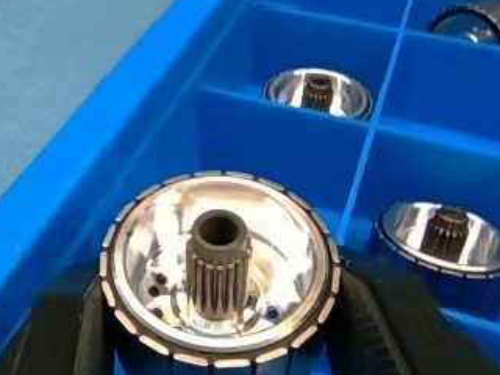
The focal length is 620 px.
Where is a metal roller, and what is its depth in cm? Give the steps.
Position in the image: (221, 292)
Endpoints: (100, 262), (319, 326)
Size in the image = sqrt((319 - 100)^2 + (326 - 262)^2) = 228 px
Real size ≈ 3.4 cm
Distance = focal length * real size / size in the image = 620 * 3.4 / 228 = 9.2 cm
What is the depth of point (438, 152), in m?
0.17
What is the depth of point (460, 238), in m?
0.16
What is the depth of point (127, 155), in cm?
14.3
